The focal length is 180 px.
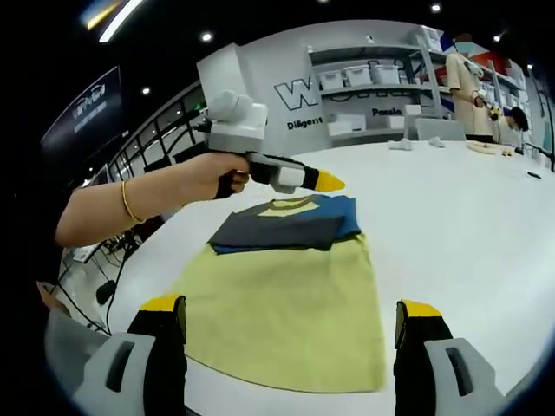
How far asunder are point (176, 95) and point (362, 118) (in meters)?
3.530

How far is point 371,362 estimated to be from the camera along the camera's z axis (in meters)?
0.124

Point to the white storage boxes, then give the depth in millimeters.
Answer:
(360, 76), 1473 millimeters

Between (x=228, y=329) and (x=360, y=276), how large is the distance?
193 mm

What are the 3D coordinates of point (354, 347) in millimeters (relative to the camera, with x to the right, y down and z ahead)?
(70, 136, 147)

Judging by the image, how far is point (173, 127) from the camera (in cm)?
317.1

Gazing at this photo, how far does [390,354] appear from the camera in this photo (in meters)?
0.124

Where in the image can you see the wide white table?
(468, 217)

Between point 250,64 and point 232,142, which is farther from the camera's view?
point 250,64

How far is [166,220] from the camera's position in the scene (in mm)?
2133

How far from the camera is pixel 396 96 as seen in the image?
6.234ft

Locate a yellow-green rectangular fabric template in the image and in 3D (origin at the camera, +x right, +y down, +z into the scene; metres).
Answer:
(290, 316), at (0.004, 0.124, 0.204)

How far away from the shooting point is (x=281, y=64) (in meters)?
2.021

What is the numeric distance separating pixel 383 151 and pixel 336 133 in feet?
4.285

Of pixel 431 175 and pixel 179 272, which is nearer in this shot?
pixel 179 272

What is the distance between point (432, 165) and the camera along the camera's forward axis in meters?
0.485

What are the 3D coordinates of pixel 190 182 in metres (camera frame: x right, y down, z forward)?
(-0.110, -0.040, 0.186)

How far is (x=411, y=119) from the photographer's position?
1.210 meters

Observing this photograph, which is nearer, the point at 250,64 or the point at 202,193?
the point at 202,193

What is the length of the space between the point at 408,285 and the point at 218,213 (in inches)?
22.07
